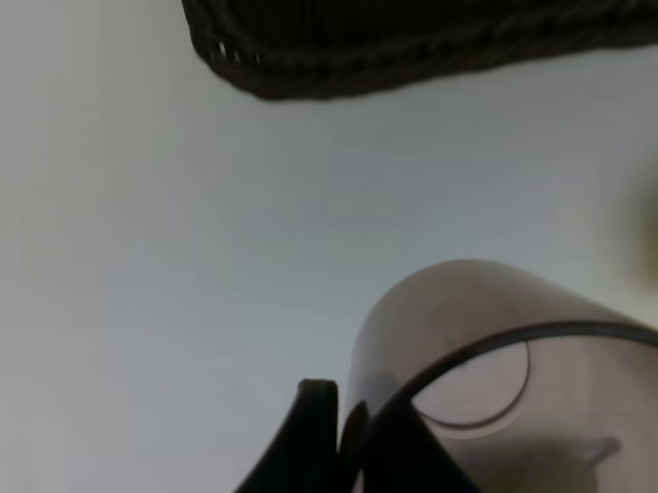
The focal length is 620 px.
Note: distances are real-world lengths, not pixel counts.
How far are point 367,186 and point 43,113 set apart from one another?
0.561ft

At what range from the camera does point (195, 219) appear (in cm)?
32.8

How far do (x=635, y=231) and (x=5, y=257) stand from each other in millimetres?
327

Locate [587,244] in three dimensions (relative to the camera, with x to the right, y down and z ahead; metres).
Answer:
(0.131, 0.001, 0.321)

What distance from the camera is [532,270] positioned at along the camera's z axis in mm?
324

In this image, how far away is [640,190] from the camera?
317mm

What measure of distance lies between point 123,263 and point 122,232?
0.054 ft

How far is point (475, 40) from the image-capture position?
0.304m

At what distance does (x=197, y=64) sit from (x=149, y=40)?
0.088 feet

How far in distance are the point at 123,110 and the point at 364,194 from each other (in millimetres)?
131

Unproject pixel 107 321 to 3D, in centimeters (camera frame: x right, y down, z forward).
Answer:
(-11.9, 4.2, 33.6)

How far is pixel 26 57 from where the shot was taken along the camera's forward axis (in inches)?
12.67

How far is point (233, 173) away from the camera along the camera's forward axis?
0.325 m

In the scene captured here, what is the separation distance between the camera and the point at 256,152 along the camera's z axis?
1.061 ft

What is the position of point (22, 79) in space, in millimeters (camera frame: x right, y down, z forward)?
(-158, -84, 323)

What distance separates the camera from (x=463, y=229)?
32.3 centimetres

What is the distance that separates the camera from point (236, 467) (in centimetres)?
34.1

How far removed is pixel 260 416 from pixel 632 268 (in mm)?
208
